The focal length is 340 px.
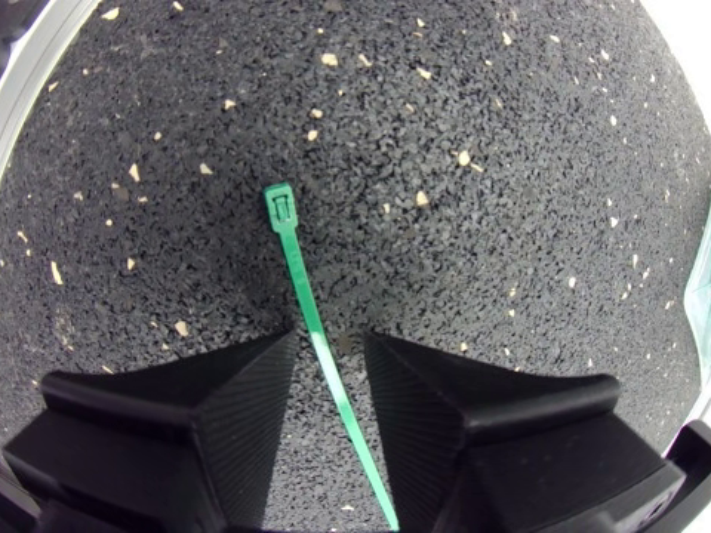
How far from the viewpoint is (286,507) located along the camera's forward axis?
0.133 m

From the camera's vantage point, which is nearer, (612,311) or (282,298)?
(282,298)

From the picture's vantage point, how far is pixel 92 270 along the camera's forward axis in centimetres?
9.7

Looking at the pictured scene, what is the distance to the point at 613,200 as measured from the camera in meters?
0.125

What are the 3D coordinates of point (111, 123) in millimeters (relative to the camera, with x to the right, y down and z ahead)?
(-85, -50, 87)

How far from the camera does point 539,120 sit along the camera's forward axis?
111 millimetres

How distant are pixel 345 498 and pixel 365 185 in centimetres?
14.3

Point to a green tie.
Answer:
(304, 296)

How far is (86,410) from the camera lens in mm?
37

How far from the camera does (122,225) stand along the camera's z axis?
3.79 inches

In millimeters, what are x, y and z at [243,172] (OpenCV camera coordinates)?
(-35, -30, 100)

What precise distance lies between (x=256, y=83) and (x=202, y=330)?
0.284 ft

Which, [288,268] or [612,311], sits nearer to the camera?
[288,268]

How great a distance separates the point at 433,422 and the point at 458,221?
0.253 ft

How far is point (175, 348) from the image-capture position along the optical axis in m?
0.109

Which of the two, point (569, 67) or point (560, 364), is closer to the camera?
point (569, 67)

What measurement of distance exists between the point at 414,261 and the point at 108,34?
14.5 centimetres

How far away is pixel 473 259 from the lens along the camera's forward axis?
0.118m
